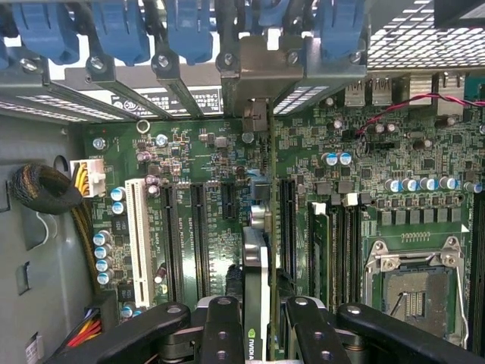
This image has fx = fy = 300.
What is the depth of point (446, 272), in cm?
22.0
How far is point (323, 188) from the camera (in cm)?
20.7
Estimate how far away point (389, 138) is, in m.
0.206
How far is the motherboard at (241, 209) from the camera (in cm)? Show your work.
Physical size: about 27.4 cm
Edges: (92, 198), (473, 227)
Size in the image = sqrt((473 - 92)^2 + (227 - 198)^2) = 382 px
Distance from the camera = focal length * physical size / size in the image = 300 * 27.4 / 382 = 21.5 cm
